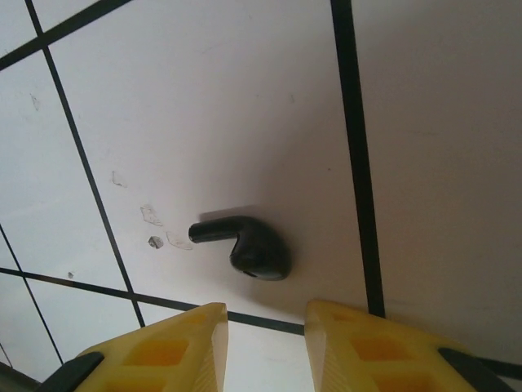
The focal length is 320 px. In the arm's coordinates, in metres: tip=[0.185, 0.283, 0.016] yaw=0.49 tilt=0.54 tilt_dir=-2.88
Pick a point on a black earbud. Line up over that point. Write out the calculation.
Black earbud: at (252, 245)
Going straight down, the gripper lands at: (275, 308)
Error right in the picture ≈ -0.002 m
Error up in the picture ≈ 0.024 m
Picture right, in the arm's axes = (cos(yaw), sin(yaw)) = (cos(0.49), sin(0.49)) = (0.882, 0.471)
Picture up, in the arm's axes = (-sin(yaw), cos(yaw)) = (-0.471, 0.882)
Move = error right · picture right + error up · picture up = -0.002 · (0.882, 0.471) + 0.024 · (-0.471, 0.882) = (-0.013, 0.020) m
Goal = tip + move = (0.185, 0.283) + (-0.013, 0.020) = (0.172, 0.303) m
Length of the move = √((-0.013)² + 0.020²) = 0.024 m
Lined up before moving (within 0.02 m)? 0.024 ≥ 0.02, so no
